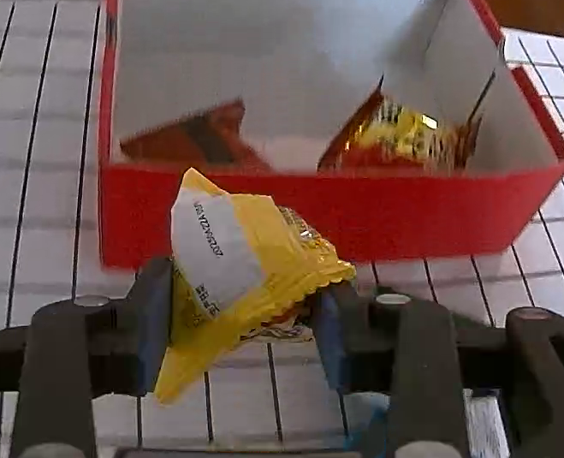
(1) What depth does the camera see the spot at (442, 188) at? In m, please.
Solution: 0.345 m
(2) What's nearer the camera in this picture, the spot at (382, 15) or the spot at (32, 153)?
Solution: The spot at (32, 153)
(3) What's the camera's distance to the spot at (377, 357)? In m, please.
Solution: 0.103 m
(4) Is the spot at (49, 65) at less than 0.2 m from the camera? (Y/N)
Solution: N
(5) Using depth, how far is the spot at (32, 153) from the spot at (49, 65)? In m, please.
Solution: 0.091 m
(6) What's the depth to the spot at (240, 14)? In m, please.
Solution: 0.480 m
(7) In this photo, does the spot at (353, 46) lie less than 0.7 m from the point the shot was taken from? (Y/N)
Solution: Y
